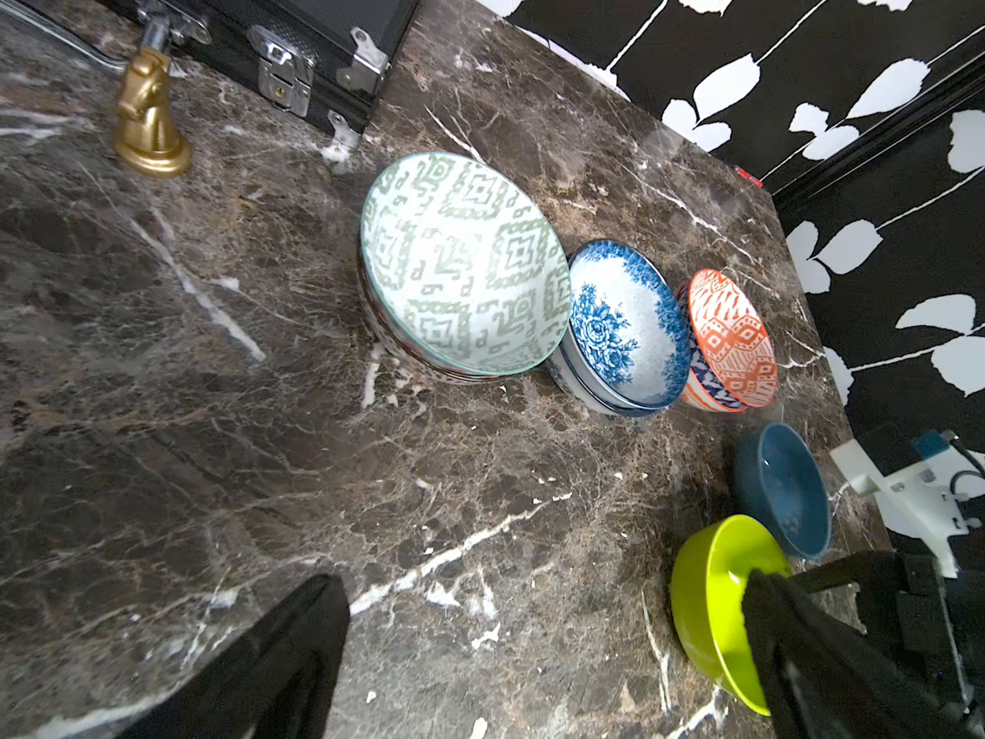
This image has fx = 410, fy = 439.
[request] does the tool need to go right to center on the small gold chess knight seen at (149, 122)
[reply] no
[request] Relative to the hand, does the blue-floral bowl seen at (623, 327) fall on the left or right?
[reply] right
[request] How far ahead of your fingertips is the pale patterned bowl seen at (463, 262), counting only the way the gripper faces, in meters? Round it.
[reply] about 0.20 meters
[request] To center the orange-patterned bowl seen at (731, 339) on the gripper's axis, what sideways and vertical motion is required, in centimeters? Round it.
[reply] right 17 centimeters / down 7 centimeters
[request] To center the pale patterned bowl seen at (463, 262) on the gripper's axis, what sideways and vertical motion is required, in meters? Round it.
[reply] left 0.05 meters / up 0.02 meters
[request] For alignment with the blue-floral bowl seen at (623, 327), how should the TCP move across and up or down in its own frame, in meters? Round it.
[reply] right 0.06 meters / down 0.04 meters
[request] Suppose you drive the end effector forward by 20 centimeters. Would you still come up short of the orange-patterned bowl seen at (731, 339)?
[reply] yes
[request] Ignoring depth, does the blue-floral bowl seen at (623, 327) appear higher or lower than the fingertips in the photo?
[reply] higher
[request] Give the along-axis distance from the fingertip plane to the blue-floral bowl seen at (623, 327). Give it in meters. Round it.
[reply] about 0.24 meters
